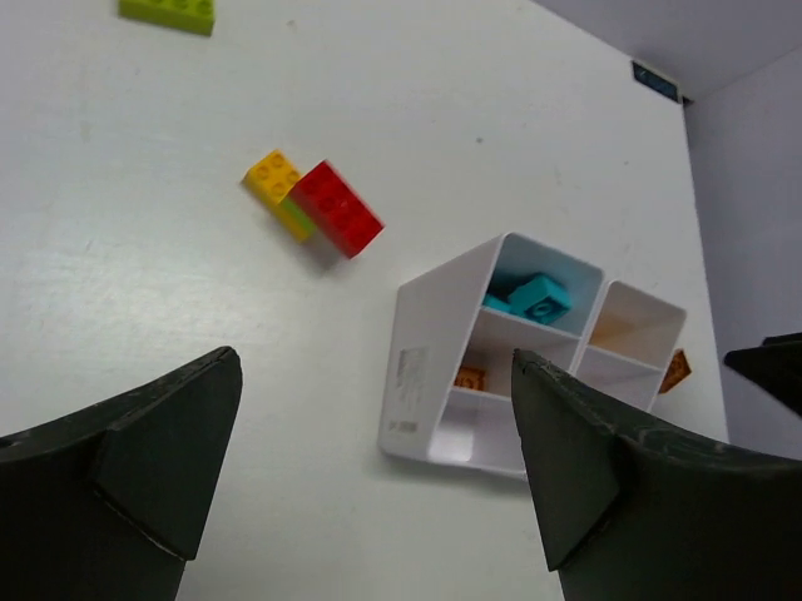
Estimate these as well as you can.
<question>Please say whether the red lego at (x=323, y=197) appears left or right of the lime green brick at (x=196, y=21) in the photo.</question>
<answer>Right.</answer>
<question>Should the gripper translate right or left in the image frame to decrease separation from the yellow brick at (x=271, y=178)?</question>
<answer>Left.</answer>
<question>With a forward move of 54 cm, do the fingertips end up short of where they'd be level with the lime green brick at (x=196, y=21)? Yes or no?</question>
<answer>No.</answer>
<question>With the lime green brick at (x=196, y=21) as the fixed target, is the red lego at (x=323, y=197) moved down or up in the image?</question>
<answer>Up.</answer>
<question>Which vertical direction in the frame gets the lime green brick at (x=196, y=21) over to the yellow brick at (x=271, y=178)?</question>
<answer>Down.</answer>
